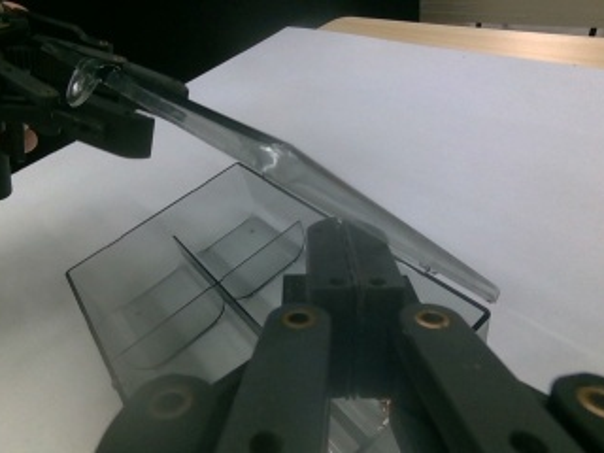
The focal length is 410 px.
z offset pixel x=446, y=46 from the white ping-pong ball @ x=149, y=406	Not found.
estimated 3D distance, pixel x=46, y=246 to pixel x=284, y=355	351 millimetres.
pixel x=21, y=338 distance from pixel x=74, y=325	38 millimetres.
larger camera distance pixel x=274, y=80 or the box @ x=178, y=284	Pixel x=274, y=80.
